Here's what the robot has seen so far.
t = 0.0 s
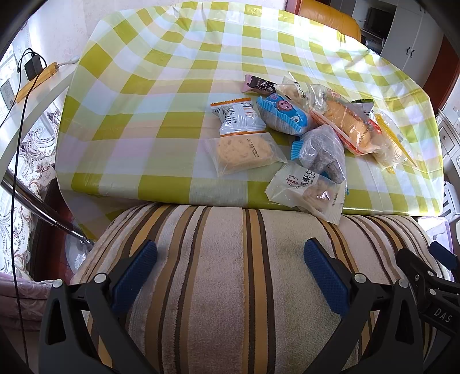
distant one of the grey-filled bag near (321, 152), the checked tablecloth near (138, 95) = the checked tablecloth
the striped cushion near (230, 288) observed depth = 9 cm
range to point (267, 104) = 19 cm
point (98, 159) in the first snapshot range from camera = 18 cm
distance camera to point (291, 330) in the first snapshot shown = 7 cm
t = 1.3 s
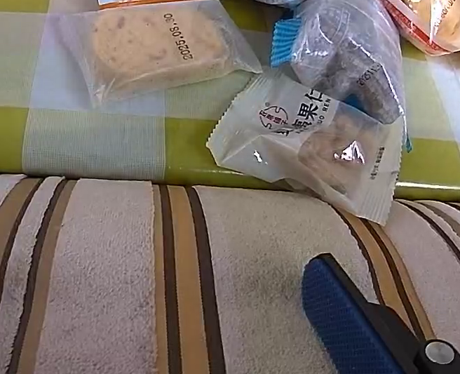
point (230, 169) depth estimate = 18 cm
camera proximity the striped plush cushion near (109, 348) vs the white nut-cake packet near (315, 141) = the striped plush cushion
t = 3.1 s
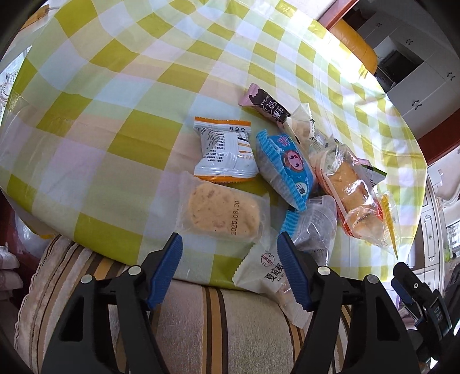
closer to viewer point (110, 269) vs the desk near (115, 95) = point (110, 269)
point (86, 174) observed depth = 11 cm
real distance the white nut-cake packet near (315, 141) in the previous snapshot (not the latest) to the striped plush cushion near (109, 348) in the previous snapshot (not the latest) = 12 cm
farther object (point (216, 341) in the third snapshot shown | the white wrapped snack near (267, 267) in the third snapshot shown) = the white wrapped snack near (267, 267) in the third snapshot shown
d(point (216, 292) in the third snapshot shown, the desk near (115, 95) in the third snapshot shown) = 22 cm
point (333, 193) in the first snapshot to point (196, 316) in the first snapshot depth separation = 9 cm
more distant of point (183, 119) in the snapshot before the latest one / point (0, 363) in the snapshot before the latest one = point (183, 119) in the snapshot before the latest one
